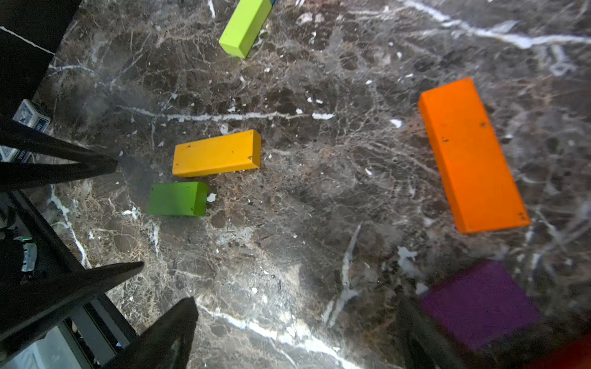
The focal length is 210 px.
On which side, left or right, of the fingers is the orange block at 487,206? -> right
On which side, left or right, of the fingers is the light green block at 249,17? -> left
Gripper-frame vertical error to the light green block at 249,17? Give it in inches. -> up by 5.5
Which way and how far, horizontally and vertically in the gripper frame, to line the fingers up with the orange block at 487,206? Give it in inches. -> right by 4.3, up by 1.1
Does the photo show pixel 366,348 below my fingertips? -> yes
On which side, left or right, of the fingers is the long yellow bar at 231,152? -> left
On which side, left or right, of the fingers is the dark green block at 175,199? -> left
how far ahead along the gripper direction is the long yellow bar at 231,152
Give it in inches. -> 4.5
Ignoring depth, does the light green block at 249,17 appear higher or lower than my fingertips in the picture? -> higher
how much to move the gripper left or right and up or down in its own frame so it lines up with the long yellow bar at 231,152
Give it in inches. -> left by 2.2, up by 1.3
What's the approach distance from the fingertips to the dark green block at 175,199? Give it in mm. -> 108
